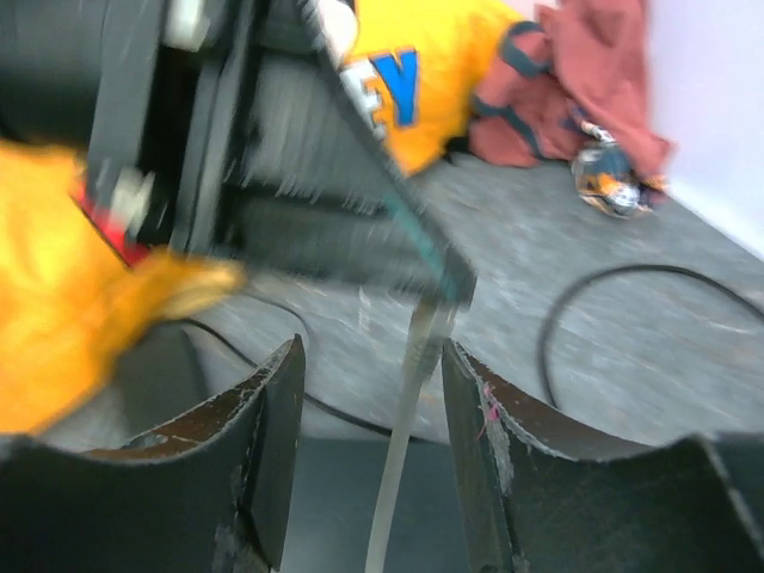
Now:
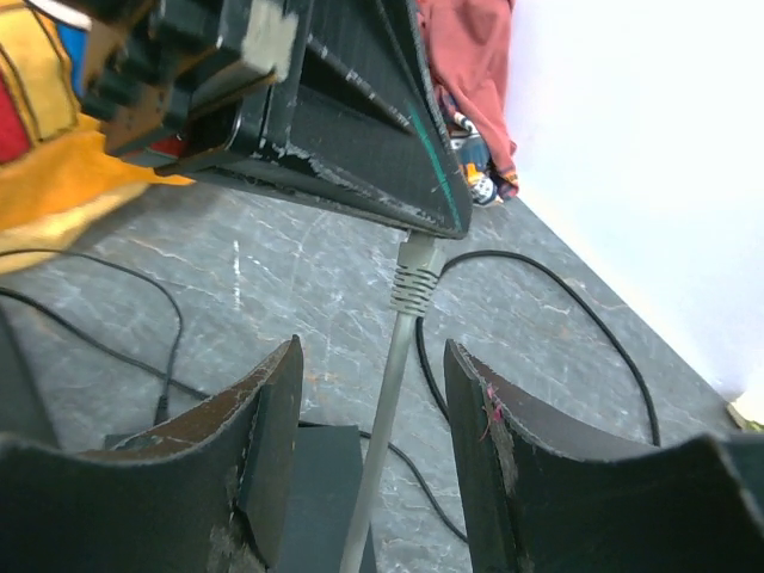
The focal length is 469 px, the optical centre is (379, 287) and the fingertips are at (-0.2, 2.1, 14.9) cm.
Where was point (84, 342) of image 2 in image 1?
[242, 360]
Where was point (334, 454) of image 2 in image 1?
[436, 469]
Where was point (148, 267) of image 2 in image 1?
[295, 302]
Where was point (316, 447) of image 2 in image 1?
[420, 462]
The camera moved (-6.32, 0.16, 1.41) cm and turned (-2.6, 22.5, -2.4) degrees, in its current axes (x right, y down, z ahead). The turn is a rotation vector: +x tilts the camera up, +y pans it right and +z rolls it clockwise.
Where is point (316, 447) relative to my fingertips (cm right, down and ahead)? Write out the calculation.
Match in image 1: (420, 462)
Lens distortion: small
Without the rotation = (420, 462) rotated by (2.6, -22.5, 2.4) degrees = (225, 443)
Disparity in x = 225 - 316 = -91 px
Pixels from centre = 225 - 379 = -154 px
Depth = (focal length × move right - pixels from centre × move ahead) / disparity = (469 × (-6.32) - (-154) × 1.41) / (-91) = (-2964.08 - (-217.14)) / (-91) = -2746.94 / (-91) = 30.2 cm
Right of the camera = (x - centre x) × depth / focal length = (316 - 379) × 30.2 / 469 = -4.1 cm
Down from the camera = (y - centre y) × depth / focal length = (447 - 287) × 30.2 / 469 = 10.3 cm
Offset = (right, down, depth) - fingertips = (-4.1, 10.3, 30.2) - (-0.2, 2.1, 14.9) = (-3.9, 8.2, 15.3) cm
Between the fingers? no
